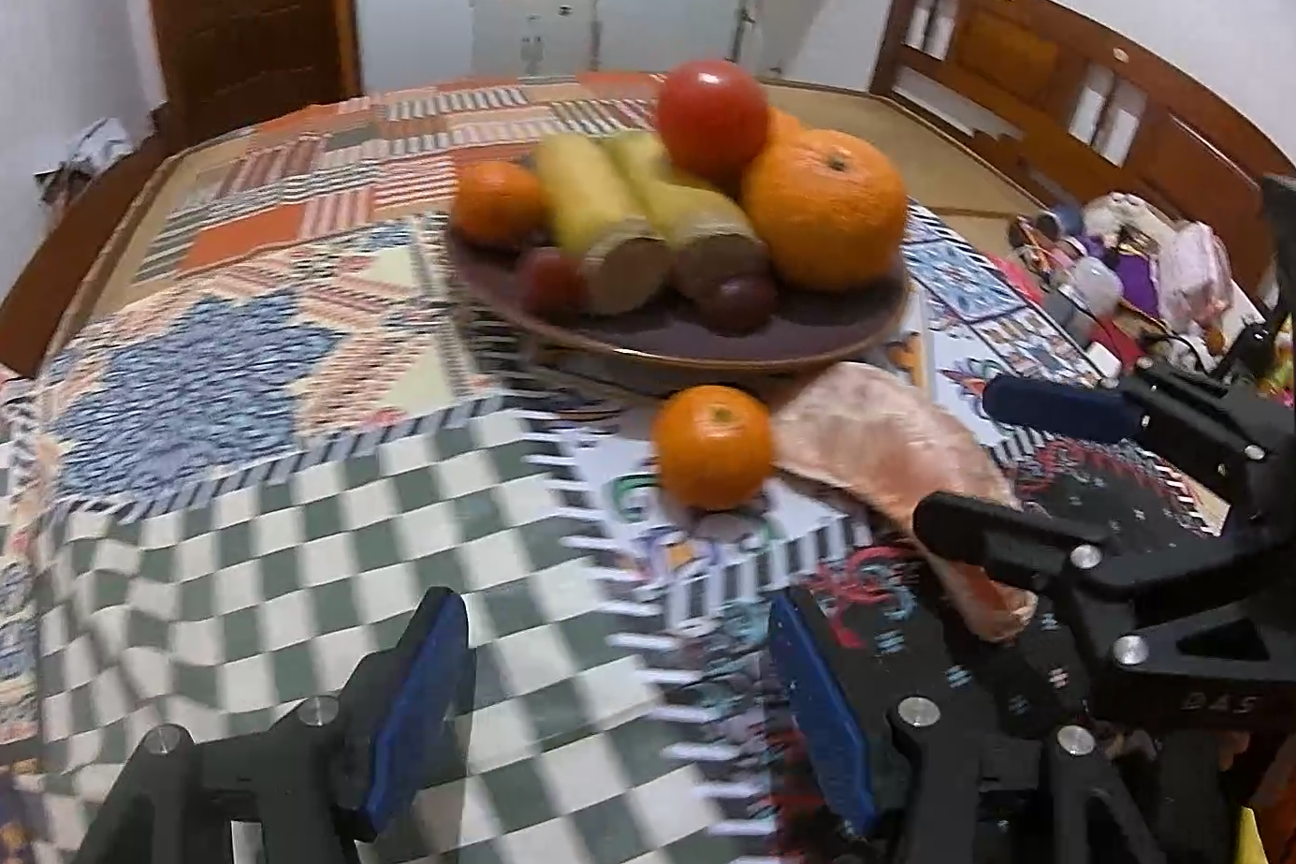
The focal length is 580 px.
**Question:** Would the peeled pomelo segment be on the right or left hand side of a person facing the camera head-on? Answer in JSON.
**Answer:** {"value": "left"}

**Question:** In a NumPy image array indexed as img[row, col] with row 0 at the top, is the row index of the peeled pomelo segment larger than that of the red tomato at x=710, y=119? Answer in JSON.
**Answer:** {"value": "yes"}

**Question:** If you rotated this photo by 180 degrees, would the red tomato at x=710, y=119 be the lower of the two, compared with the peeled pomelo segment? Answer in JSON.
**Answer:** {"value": "yes"}

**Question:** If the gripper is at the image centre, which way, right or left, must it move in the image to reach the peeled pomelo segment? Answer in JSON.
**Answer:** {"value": "right"}

